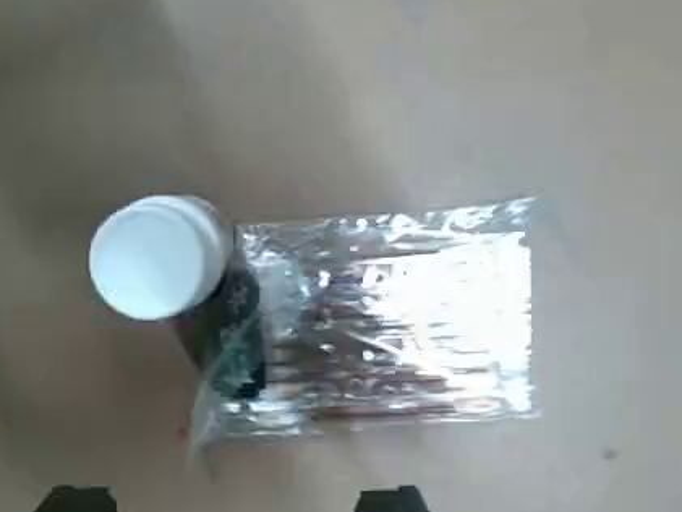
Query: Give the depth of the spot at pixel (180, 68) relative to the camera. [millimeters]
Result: The estimated depth of the spot at pixel (180, 68) from the camera is 208 millimeters.
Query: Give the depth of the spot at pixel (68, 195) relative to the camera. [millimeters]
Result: The estimated depth of the spot at pixel (68, 195) from the camera is 209 millimeters.
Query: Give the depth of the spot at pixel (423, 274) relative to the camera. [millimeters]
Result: The estimated depth of the spot at pixel (423, 274) from the camera is 216 millimeters.
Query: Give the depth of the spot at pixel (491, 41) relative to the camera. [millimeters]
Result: The estimated depth of the spot at pixel (491, 41) from the camera is 212 millimeters.
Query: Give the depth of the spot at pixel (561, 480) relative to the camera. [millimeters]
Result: The estimated depth of the spot at pixel (561, 480) from the camera is 223 millimeters.
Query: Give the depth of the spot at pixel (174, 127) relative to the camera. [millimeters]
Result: The estimated depth of the spot at pixel (174, 127) from the camera is 209 millimeters.
